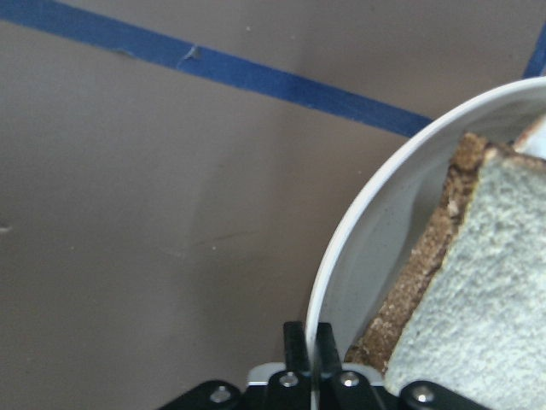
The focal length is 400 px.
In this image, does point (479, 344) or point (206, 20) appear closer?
point (206, 20)

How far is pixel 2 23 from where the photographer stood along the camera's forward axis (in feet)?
0.393

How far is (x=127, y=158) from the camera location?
143 millimetres

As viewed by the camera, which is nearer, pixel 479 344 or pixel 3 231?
pixel 3 231

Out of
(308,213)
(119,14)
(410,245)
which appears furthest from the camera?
(410,245)

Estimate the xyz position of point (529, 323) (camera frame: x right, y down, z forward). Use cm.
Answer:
(11.1, 5.3, 17.7)

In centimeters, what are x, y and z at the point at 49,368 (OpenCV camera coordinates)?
(-9.7, 7.0, 16.8)

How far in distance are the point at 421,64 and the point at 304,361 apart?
11.8cm

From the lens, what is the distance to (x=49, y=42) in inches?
4.90

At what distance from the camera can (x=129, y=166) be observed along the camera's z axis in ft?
0.475

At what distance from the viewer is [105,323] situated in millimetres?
166

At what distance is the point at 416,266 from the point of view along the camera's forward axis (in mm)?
164

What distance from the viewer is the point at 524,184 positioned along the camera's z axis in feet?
0.484

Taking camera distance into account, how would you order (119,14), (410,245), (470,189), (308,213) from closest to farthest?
(119,14)
(470,189)
(308,213)
(410,245)

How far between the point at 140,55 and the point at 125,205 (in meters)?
0.054

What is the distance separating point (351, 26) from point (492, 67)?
6.4 centimetres

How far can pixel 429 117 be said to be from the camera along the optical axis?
0.165 meters

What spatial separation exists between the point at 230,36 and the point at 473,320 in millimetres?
155

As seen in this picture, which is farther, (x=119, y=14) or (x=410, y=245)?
(x=410, y=245)

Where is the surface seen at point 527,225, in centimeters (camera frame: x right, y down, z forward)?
(9.7, 0.9, 15.6)

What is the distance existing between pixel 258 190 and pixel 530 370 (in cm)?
14.8

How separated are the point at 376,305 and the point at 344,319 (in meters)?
0.017

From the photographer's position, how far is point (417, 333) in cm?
17.2
